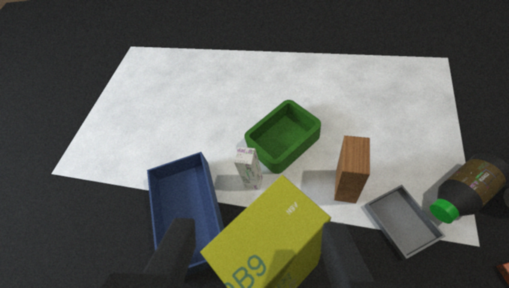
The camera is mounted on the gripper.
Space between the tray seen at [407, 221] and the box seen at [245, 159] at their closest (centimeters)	15.6
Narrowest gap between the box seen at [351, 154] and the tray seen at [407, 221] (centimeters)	1.2
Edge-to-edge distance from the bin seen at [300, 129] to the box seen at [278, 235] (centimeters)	10.3
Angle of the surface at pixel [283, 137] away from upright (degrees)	90
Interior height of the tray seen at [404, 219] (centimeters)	1.0
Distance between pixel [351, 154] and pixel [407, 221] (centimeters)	14.0
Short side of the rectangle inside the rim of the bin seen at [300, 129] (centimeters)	6.5
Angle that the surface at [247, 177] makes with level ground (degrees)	90
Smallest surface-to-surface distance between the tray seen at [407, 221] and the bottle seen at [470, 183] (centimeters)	0.6
